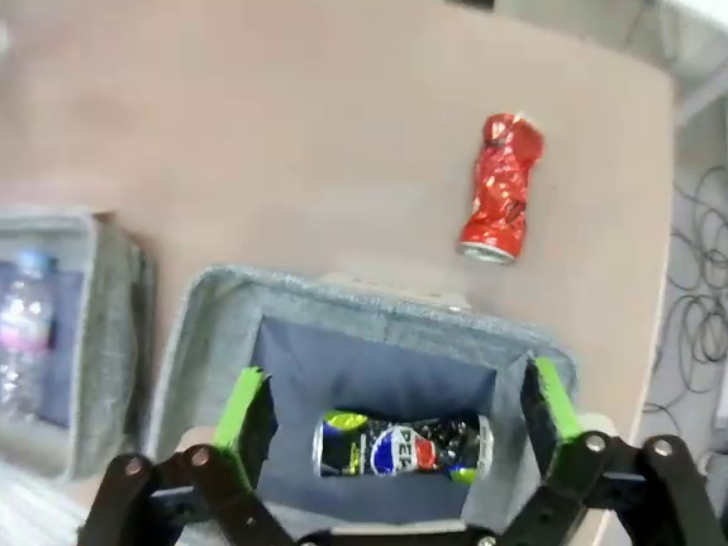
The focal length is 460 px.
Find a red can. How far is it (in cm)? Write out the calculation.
Location: (491, 237)
Edges: (474, 182), (526, 192)
Apparent size = √((526 − 474)² + (192 − 182)²) = 53 px
Physical size ≈ 4.4 cm
Depth = focal length × physical size / apparent size = 460 × 4.4 / 53 = 38.2 cm
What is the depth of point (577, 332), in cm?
37.9
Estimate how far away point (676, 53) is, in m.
1.39
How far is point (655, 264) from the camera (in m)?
0.39
